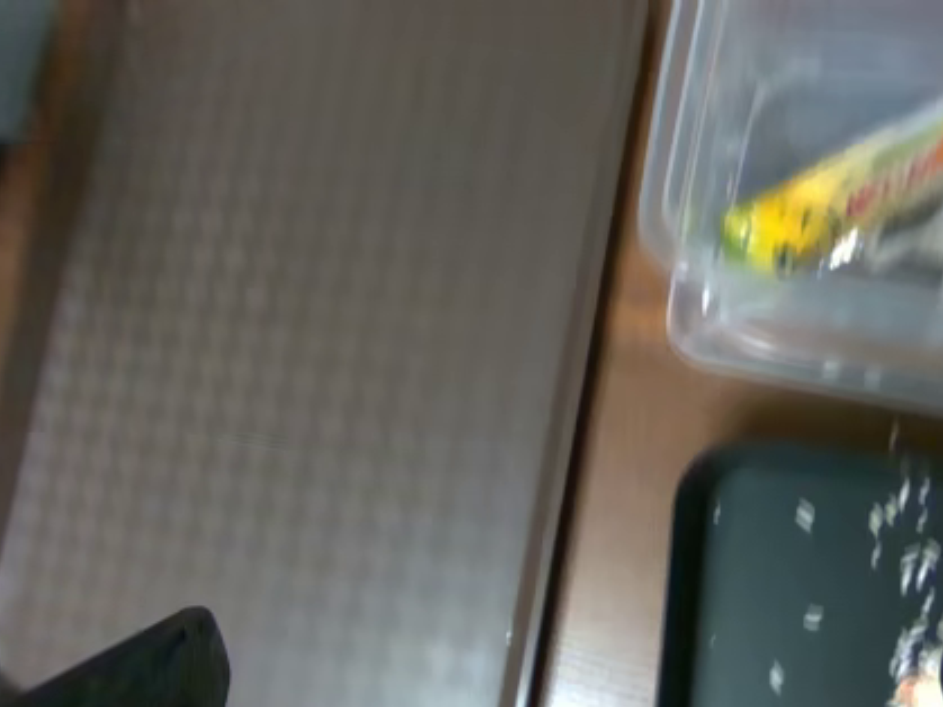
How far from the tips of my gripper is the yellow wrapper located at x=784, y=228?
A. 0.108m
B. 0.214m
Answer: B.
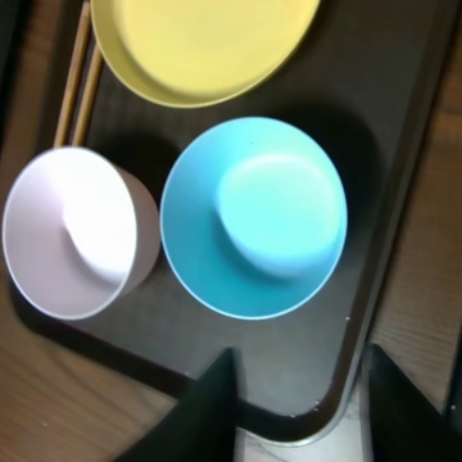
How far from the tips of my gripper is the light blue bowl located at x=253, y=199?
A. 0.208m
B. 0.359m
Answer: A.
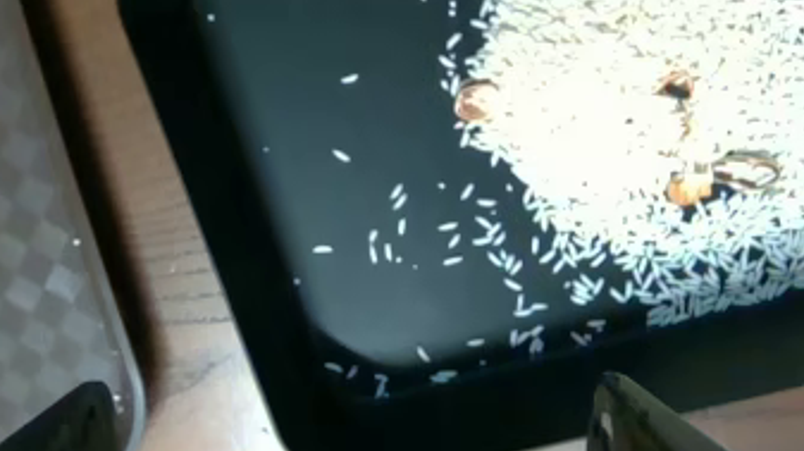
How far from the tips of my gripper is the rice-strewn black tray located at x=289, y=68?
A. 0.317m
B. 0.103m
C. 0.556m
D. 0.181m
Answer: D.
